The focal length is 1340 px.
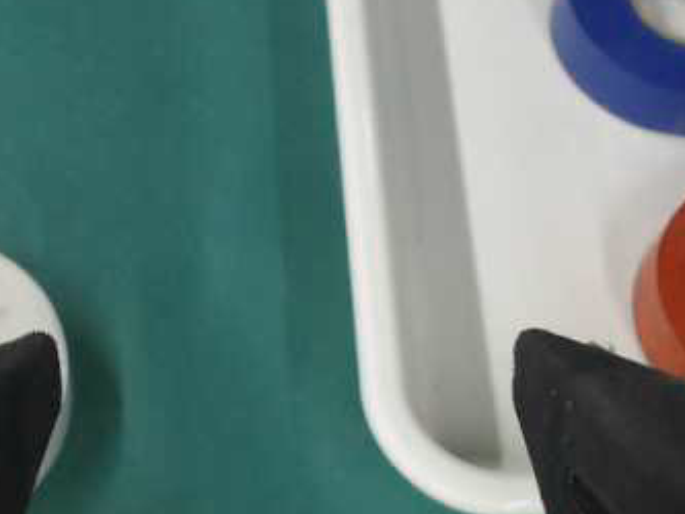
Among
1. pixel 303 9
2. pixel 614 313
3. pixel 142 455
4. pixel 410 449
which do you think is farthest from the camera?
pixel 303 9

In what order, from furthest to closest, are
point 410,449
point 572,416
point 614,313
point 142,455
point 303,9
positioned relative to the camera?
point 303,9 → point 614,313 → point 142,455 → point 410,449 → point 572,416

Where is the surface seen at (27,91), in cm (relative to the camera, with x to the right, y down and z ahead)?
(-8.7, -4.6, 36.9)

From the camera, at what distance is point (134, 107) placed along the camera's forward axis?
0.371m

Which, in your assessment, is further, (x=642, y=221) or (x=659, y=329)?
(x=642, y=221)

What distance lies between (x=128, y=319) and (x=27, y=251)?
32 mm

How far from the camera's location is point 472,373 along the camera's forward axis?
34.6 cm

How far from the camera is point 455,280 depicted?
1.177ft

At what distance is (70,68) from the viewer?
0.374 meters

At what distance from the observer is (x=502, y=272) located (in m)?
0.362

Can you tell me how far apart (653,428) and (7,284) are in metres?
0.228

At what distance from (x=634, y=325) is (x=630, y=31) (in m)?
0.086

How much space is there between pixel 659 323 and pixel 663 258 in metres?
0.018

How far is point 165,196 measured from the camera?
359 mm

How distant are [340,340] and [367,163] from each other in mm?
50

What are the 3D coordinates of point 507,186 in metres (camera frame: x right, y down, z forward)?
(0.046, -0.020, 0.375)

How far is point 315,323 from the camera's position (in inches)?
13.64

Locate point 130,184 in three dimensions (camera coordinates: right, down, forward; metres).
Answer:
(-0.057, -0.020, 0.359)

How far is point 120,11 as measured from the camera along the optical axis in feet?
1.263

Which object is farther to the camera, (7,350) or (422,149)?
(422,149)

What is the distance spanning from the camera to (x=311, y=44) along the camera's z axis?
1.272 ft

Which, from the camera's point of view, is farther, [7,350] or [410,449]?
[410,449]
